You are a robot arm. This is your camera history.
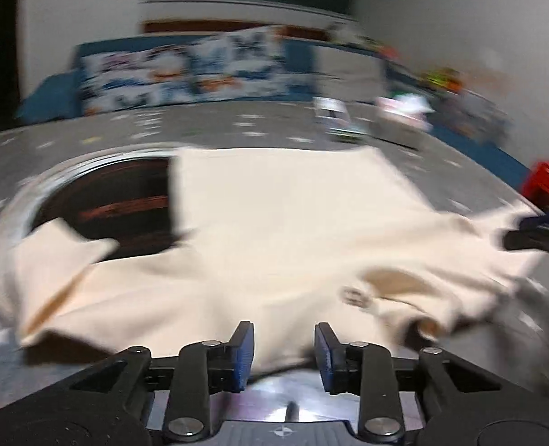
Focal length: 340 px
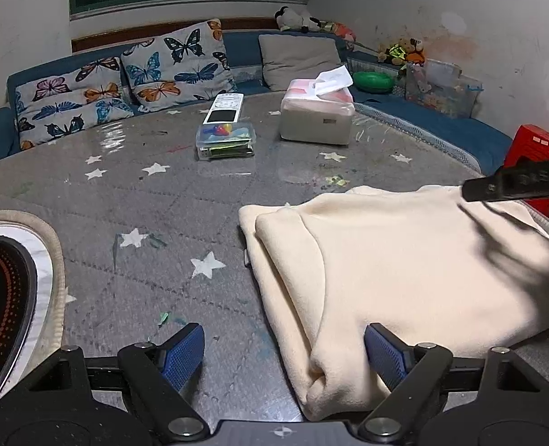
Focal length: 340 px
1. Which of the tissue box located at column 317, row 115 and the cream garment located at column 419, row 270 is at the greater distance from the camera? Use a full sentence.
Comparing the tissue box located at column 317, row 115 with the cream garment located at column 419, row 270, the object at greater depth is the tissue box.
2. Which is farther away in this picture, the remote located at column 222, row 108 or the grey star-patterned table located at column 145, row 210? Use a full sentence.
Between the remote located at column 222, row 108 and the grey star-patterned table located at column 145, row 210, the object deeper in the scene is the remote.
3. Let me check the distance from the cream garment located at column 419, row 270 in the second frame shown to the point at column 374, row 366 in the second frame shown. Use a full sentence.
Measured in 3D, the distance from the cream garment located at column 419, row 270 in the second frame shown to the point at column 374, row 366 in the second frame shown is 3.2 in.
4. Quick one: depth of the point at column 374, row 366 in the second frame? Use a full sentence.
The point at column 374, row 366 in the second frame has a depth from the camera of 5.0 in.
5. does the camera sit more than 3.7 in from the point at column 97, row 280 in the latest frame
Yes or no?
yes
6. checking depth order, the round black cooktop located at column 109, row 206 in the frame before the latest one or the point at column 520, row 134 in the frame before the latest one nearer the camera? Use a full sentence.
Of the round black cooktop located at column 109, row 206 in the frame before the latest one and the point at column 520, row 134 in the frame before the latest one, nearest the camera position is the round black cooktop located at column 109, row 206 in the frame before the latest one.
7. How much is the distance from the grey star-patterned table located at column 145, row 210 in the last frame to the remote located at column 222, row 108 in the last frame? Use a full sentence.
The remote located at column 222, row 108 in the last frame lies at a distance from the grey star-patterned table located at column 145, row 210 in the last frame of about 9.9 in.
